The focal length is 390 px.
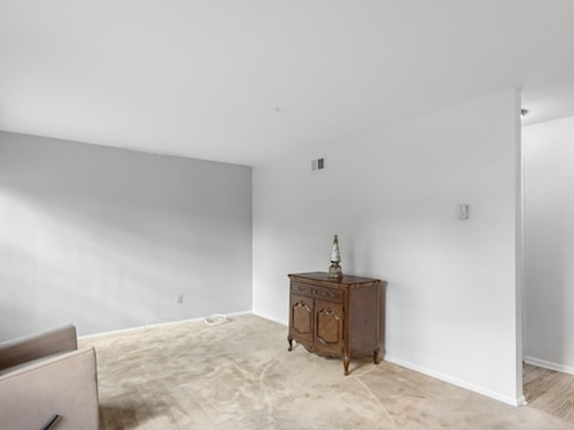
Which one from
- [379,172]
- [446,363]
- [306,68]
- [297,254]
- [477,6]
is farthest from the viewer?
[297,254]

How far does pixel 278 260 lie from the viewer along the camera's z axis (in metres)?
5.53

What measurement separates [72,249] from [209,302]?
1.88 m

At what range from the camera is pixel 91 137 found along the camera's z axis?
15.2ft

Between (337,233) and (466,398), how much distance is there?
7.16ft

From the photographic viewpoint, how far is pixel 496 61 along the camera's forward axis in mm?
2440

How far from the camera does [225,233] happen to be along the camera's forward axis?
231 inches

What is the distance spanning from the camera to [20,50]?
2.51m

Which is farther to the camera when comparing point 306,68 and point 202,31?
point 306,68

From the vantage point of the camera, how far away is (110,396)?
119 inches

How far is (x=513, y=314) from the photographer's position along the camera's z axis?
9.10ft

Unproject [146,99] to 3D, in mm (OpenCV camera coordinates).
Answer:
(-1137, -941, 3324)

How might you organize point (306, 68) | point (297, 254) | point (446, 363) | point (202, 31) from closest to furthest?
point (202, 31), point (306, 68), point (446, 363), point (297, 254)

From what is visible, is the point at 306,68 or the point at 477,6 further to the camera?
the point at 306,68

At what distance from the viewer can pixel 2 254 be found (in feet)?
14.4

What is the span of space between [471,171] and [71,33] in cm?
290

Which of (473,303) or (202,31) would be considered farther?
(473,303)

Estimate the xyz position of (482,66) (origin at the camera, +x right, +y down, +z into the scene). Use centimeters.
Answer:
(130, -97, 253)

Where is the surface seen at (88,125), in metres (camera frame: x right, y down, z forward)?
(-1.99, -0.90, 4.13)

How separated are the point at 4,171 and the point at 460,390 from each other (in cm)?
506

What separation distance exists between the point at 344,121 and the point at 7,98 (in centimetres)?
288

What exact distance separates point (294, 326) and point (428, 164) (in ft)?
6.99

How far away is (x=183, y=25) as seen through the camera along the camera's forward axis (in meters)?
2.16
